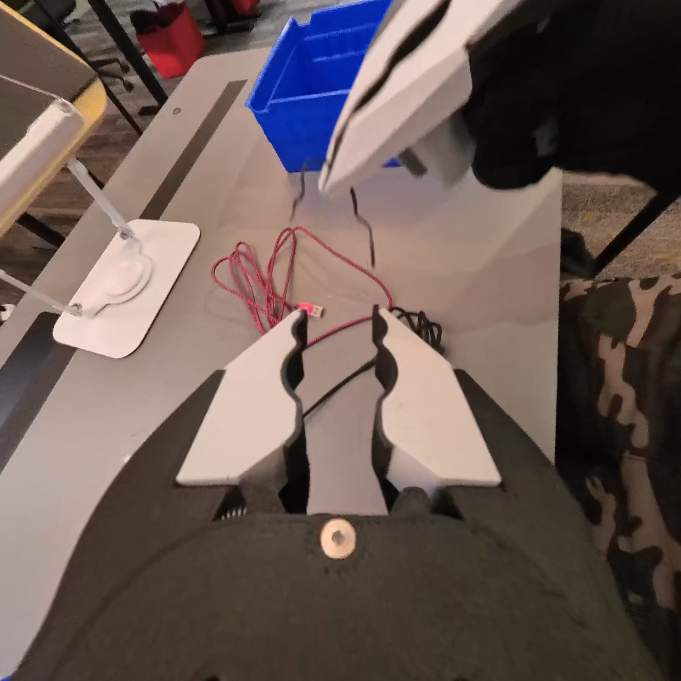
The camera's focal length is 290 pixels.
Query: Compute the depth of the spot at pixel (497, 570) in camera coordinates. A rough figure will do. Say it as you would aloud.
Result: Five centimetres.
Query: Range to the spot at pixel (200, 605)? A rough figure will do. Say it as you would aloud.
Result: Four centimetres.
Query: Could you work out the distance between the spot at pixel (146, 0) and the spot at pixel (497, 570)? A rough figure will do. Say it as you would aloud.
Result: Five hundred forty-eight centimetres.
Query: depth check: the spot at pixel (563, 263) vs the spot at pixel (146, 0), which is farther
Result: The spot at pixel (146, 0).
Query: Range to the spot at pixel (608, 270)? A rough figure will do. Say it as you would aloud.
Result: Ninety-nine centimetres.
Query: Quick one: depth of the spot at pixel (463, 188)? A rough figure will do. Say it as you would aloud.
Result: Thirty-six centimetres.
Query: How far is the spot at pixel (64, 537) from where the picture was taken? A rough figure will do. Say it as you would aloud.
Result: Thirty centimetres.
